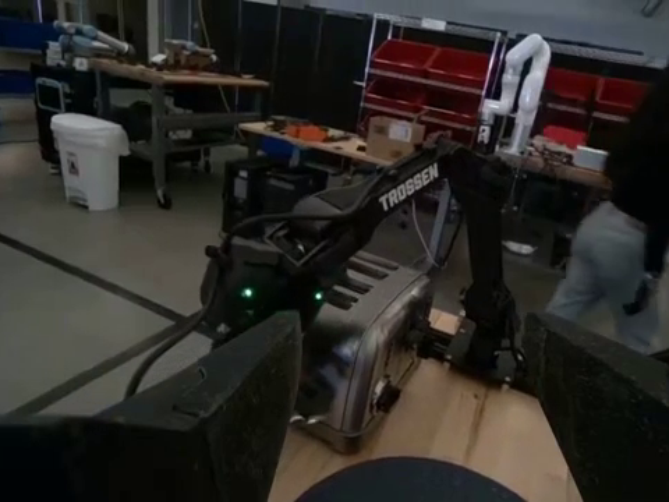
[INFO] the point at (81, 300) camera distance: 8.0 feet
[INFO] the point at (43, 253) distance from lens: 9.4 feet
[INFO] the point at (488, 60) distance from lens: 13.4 feet
[INFO] farther item, the point at (120, 197) vs the point at (389, 131): the point at (120, 197)
[INFO] the point at (418, 357) distance from lens: 2.7 feet
